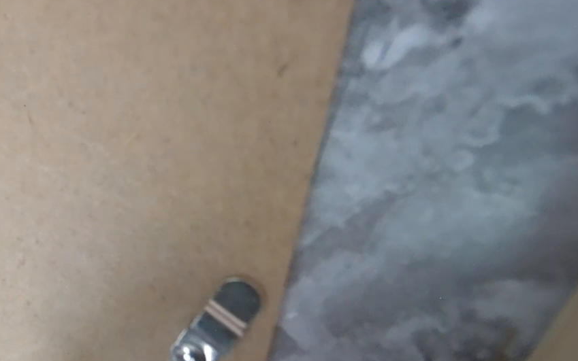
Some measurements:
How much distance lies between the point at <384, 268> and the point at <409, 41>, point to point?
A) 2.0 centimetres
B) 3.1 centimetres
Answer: B) 3.1 centimetres
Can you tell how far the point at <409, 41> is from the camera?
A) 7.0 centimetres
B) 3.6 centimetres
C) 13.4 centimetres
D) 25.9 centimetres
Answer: A) 7.0 centimetres
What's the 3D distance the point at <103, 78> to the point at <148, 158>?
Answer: 1.4 centimetres.
